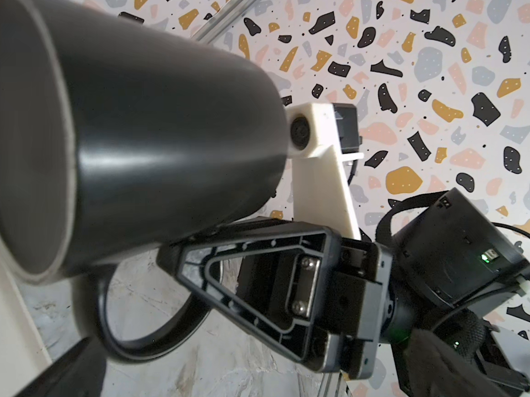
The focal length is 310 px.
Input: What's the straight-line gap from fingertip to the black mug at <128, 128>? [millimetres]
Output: 72
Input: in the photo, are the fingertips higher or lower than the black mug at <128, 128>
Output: lower
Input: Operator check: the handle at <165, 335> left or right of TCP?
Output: left
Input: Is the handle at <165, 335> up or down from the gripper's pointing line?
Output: down
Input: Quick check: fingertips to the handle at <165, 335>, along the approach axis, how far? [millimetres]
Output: 24
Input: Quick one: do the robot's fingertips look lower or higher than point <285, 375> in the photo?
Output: higher
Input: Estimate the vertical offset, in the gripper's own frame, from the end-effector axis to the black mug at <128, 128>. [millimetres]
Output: up 65
